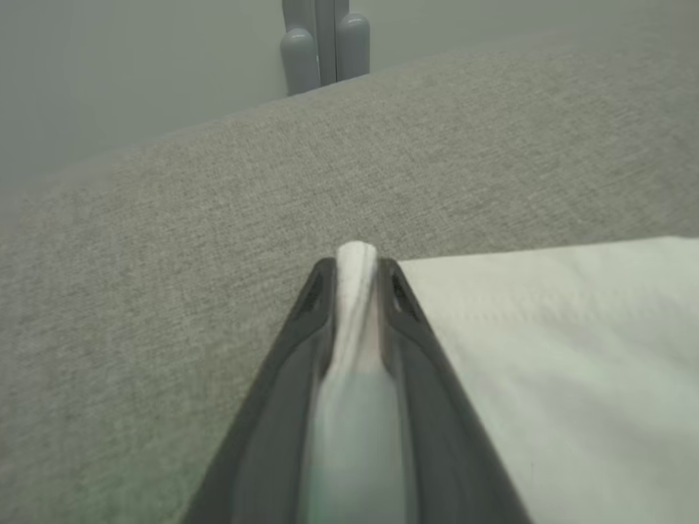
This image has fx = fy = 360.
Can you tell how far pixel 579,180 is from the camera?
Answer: about 0.113 meters
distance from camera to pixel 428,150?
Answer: about 0.124 meters
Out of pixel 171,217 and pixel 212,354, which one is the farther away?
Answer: pixel 171,217
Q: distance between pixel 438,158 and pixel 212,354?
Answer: about 0.094 meters
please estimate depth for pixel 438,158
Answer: about 0.121 meters
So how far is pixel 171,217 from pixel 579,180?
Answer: about 0.133 meters
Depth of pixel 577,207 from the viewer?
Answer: about 0.107 meters
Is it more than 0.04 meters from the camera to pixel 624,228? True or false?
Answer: true
